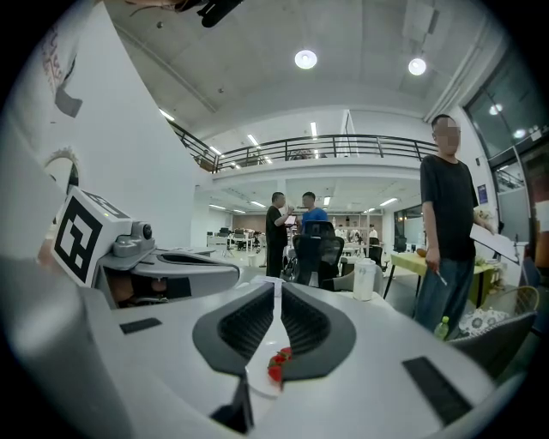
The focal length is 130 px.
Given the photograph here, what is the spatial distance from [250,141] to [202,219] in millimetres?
4404

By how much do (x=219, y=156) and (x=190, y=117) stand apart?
2463mm

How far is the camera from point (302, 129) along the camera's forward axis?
4.969 meters

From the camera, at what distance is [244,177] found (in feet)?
12.226

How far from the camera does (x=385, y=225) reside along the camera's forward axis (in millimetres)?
4830

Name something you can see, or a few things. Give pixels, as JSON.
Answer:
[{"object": "plate", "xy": [262, 377]}]

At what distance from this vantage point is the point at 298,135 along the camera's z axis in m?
5.355

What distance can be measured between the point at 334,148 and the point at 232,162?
3.377m

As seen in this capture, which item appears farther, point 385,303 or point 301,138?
point 301,138

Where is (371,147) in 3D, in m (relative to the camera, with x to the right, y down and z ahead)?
(2.635, -2.049, 2.863)

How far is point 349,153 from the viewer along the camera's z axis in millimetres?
3182

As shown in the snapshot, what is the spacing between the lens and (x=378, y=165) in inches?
101.67

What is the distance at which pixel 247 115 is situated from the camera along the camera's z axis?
3921 mm

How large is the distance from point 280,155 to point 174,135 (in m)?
3.027

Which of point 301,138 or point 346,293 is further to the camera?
point 301,138

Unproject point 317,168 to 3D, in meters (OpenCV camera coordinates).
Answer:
(1.025, -1.318, 3.086)

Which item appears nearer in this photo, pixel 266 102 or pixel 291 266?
pixel 291 266

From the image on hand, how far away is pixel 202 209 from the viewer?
14.060 feet
